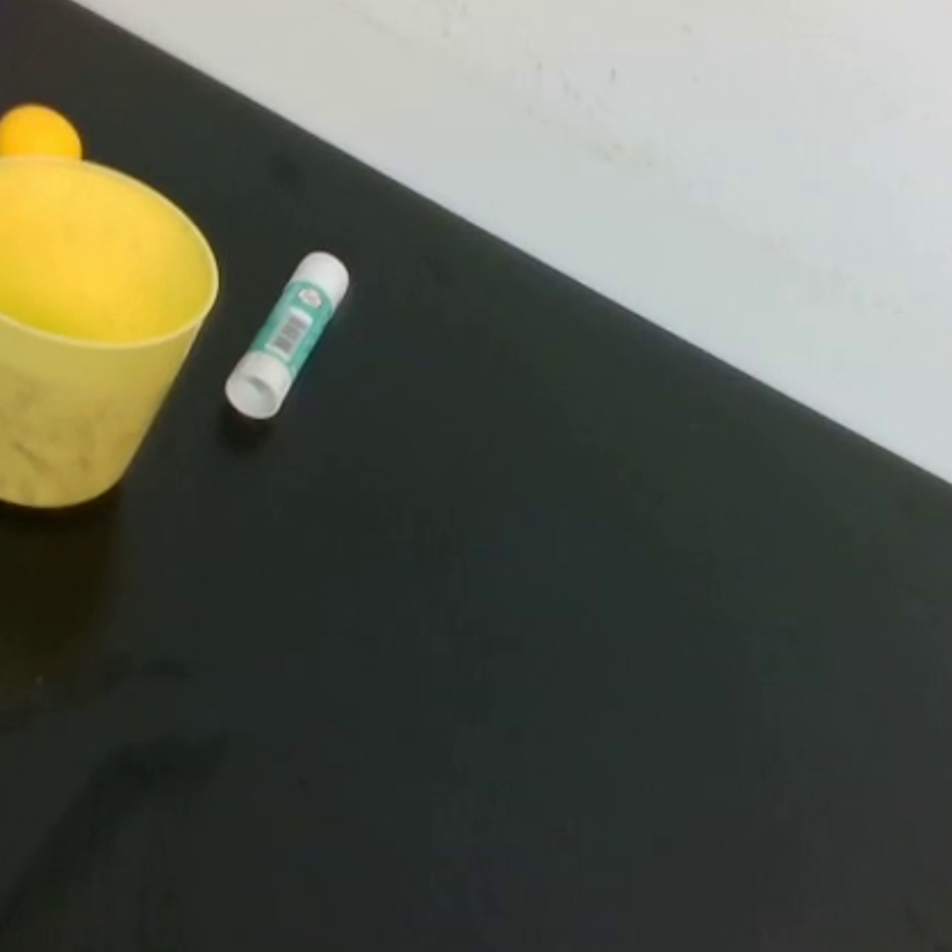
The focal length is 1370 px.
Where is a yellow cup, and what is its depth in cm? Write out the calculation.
Pixel: (74, 285)
Endpoints: (72, 160), (72, 504)
Size in pixels = 504 − 160 = 344 px
Actual size ≈ 10.6 cm
Depth = focal length × actual size ÷ size in pixels = 1370 × 10.6 ÷ 344 = 42.2 cm
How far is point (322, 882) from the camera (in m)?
0.396
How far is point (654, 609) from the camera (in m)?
0.531
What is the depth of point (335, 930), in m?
0.389
